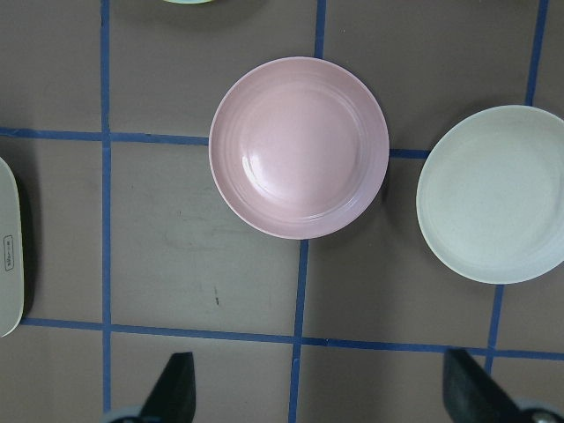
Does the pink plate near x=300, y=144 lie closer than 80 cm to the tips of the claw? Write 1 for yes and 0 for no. 1
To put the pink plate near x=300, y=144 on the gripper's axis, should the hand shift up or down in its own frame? up
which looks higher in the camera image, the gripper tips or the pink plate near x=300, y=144 the pink plate near x=300, y=144
